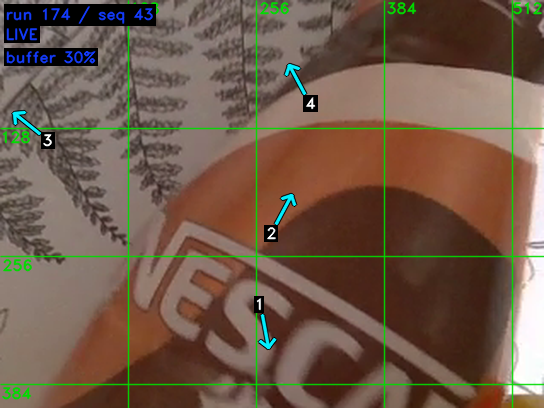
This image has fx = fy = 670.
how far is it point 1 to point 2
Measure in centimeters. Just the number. 1.8
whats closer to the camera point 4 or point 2 point 2
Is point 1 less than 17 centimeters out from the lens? Yep.
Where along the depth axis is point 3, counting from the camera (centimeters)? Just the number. 12.2
